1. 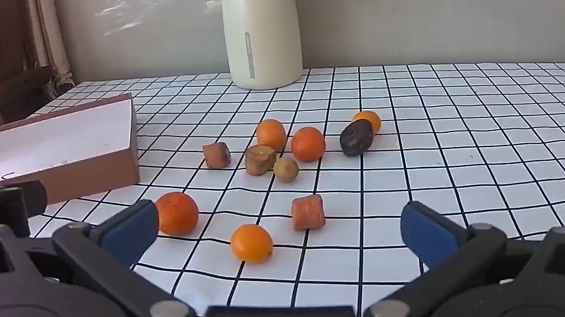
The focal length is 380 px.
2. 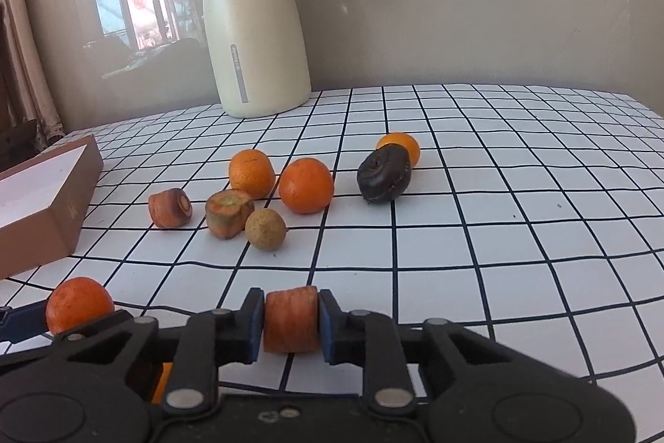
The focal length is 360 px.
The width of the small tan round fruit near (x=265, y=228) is 1.0 inches.
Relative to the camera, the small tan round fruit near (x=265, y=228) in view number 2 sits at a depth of 8.2 inches.
